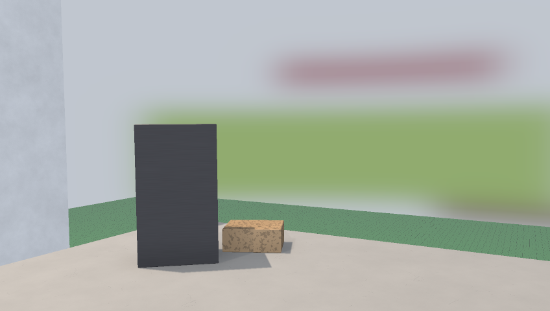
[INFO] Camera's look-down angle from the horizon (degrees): 3
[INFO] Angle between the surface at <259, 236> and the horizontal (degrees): 90
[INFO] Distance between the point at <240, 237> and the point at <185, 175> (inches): 5
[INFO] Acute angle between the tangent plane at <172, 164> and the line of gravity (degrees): 0
